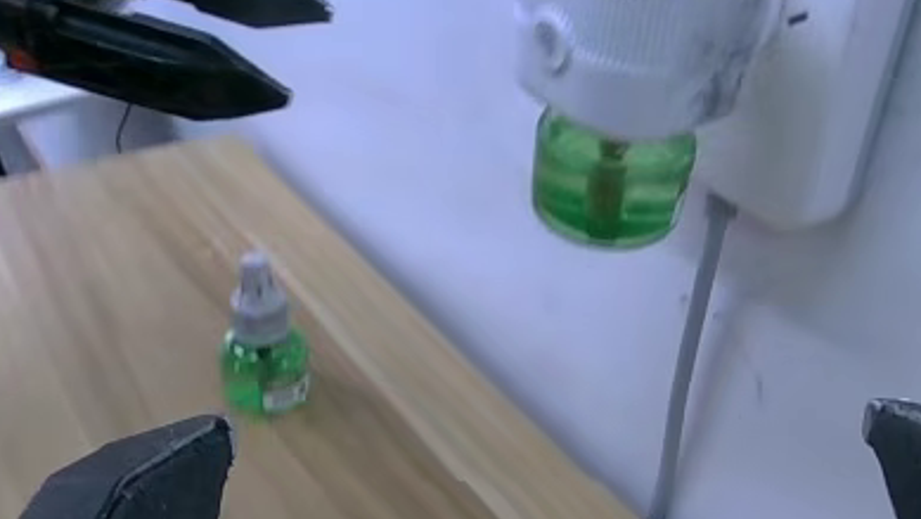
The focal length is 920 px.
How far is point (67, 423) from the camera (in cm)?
43.4
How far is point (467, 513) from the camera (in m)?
0.398
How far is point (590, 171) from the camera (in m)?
0.244
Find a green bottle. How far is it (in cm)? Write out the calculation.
Position in the image: (263, 356)
Edge pixels: (265, 254), (265, 413)
Size in pixels = 413 - 254 = 159 px
Physical size ≈ 7.9 cm
Distance from the camera = focal length × physical size / size in pixels = 920 × 7.9 / 159 = 45.7 cm
